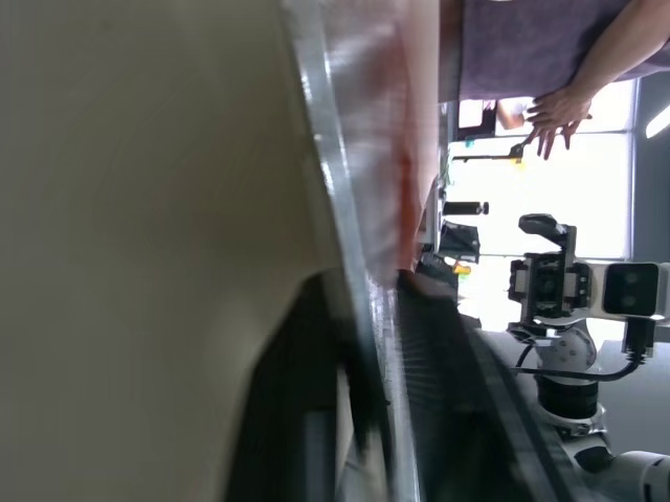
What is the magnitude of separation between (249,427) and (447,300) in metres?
0.039

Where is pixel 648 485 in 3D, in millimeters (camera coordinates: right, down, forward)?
(246, 184, 321)

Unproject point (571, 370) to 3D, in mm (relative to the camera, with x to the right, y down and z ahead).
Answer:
(215, 108, 373)

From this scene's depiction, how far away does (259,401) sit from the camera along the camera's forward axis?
65mm

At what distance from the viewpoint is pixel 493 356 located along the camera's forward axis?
0.219ft

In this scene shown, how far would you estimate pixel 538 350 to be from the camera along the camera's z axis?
0.384 m

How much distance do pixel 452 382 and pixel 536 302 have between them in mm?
339

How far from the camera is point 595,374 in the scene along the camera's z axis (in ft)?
1.177

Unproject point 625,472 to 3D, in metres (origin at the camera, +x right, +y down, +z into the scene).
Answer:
(0.238, 0.181, 0.334)

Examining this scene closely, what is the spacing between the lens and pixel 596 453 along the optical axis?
0.359m

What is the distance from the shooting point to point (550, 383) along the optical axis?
38.3 centimetres

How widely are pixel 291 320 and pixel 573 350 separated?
38.2 cm

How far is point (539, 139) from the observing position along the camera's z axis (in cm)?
94.0

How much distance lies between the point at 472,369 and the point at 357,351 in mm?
19

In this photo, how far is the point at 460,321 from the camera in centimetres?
7.1

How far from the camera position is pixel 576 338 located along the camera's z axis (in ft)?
1.208

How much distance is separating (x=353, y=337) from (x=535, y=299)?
340 mm
